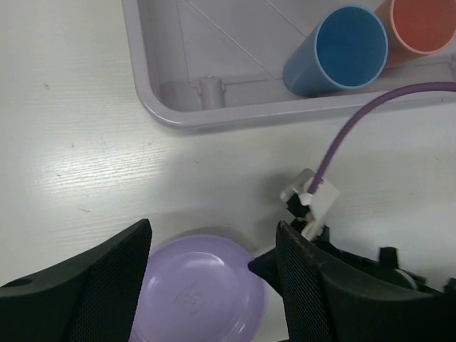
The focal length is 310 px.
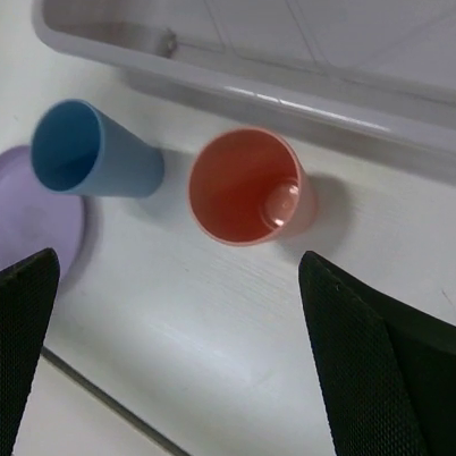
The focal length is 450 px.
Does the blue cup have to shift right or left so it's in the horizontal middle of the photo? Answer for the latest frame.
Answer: right
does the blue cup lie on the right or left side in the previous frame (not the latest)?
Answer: right
